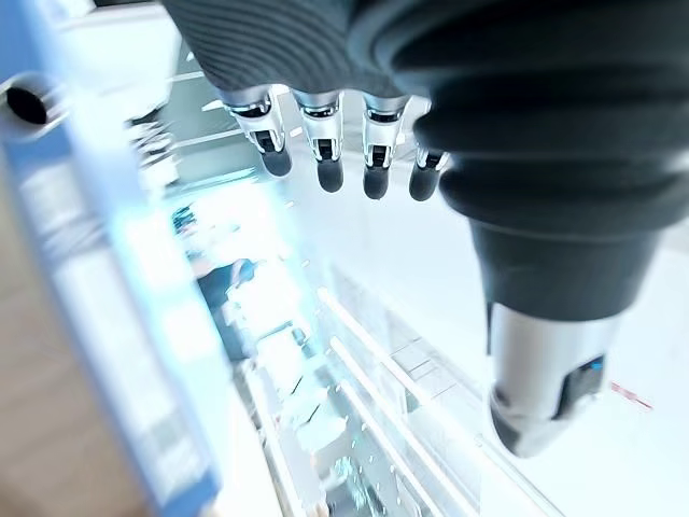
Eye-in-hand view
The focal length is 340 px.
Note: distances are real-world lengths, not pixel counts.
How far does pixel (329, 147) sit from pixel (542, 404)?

approximately 0.139 meters

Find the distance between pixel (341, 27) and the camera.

approximately 0.065 meters

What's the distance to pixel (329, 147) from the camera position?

approximately 0.167 meters

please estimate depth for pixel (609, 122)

approximately 0.044 meters

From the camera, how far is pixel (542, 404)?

approximately 0.083 meters

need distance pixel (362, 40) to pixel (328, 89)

approximately 0.022 meters

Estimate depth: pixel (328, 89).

approximately 0.084 meters

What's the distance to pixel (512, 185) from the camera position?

approximately 0.057 meters

